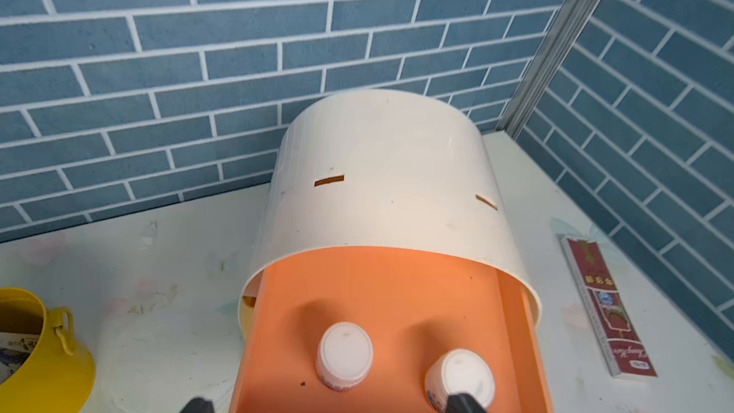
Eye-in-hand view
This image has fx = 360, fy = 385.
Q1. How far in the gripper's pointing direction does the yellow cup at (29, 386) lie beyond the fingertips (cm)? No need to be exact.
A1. 14 cm

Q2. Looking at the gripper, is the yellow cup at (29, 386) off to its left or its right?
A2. left

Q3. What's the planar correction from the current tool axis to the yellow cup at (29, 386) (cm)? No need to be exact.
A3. left by 24 cm and down by 18 cm

